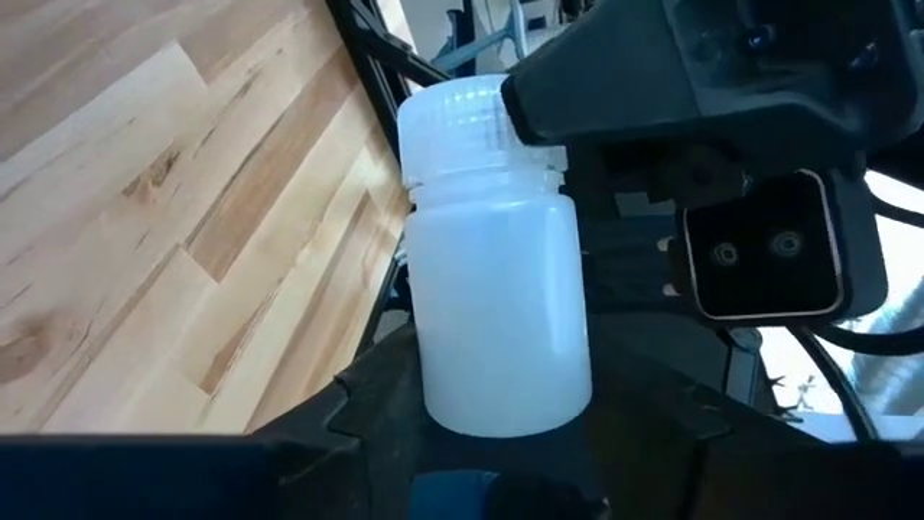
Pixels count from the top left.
the white bottle len - 6.5 centimetres.
the white bottle distance to camera - 8.3 centimetres.
grip width for the white bottle - 3.2 centimetres.
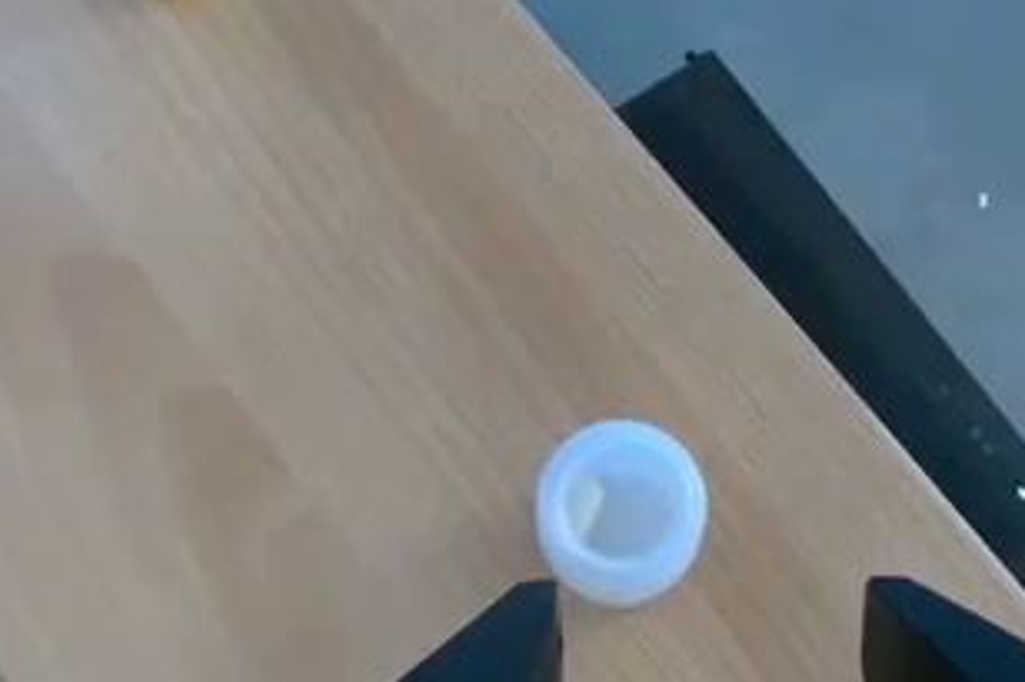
the white bottle distance to camera - 19.5 centimetres.
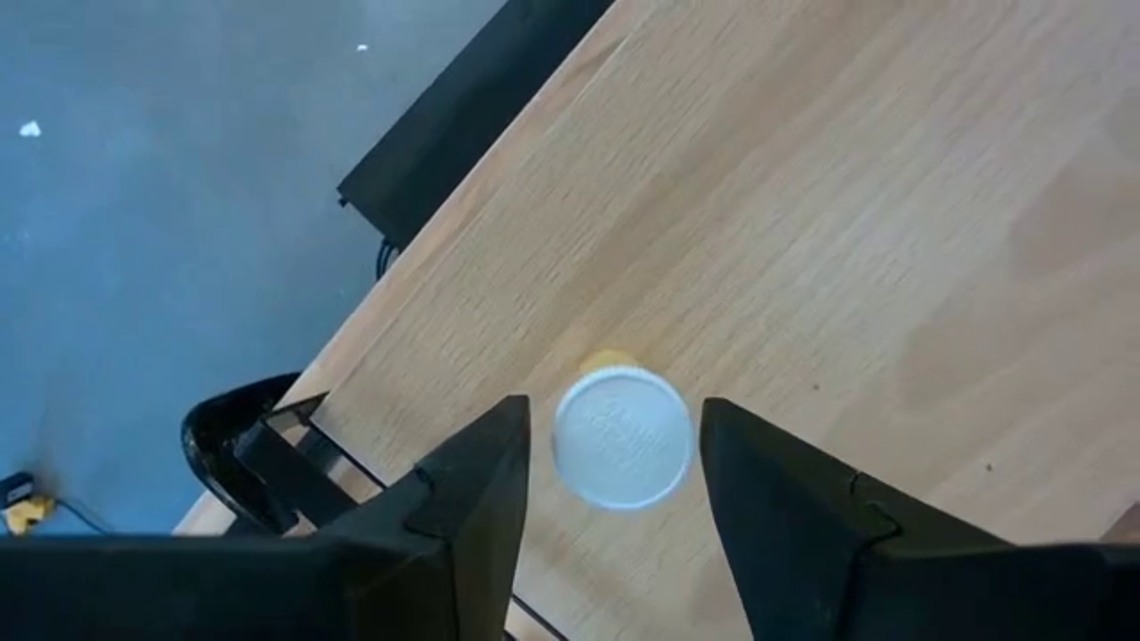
the white cap distance to camera - 10.5 centimetres.
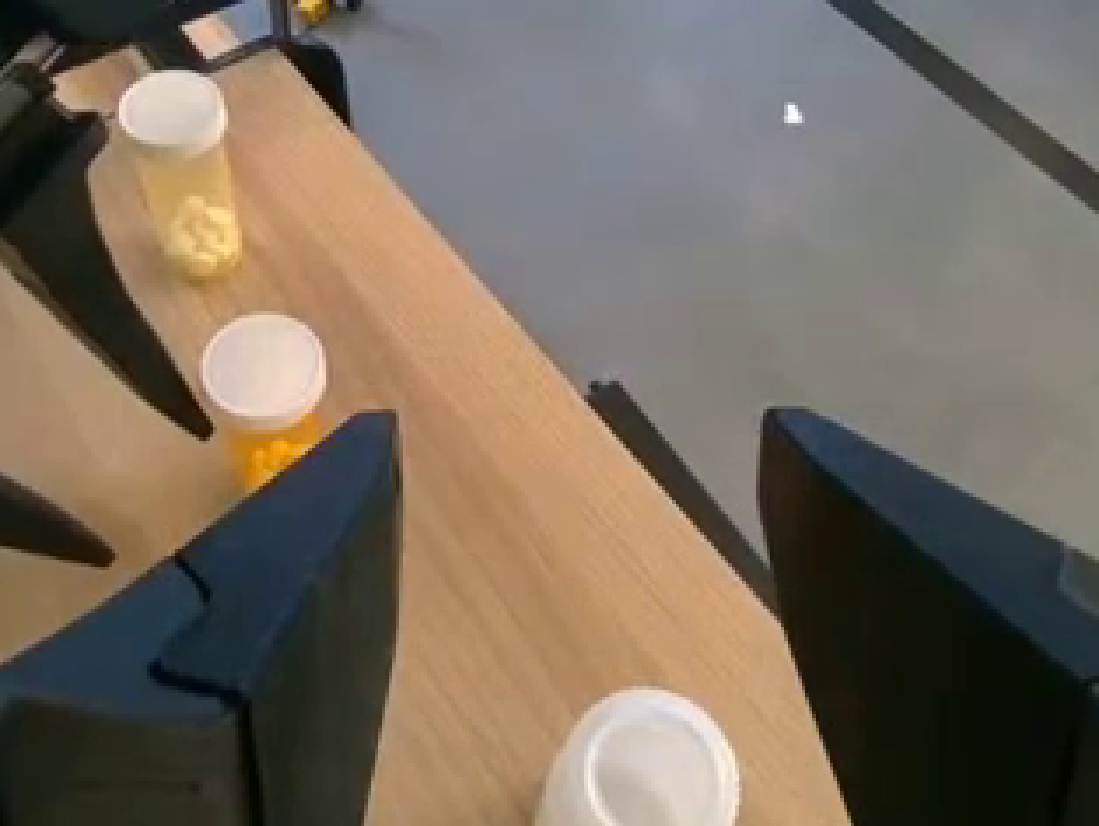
the capless yellow bottle at (x=180, y=173) distance to camera - 29.4 centimetres.
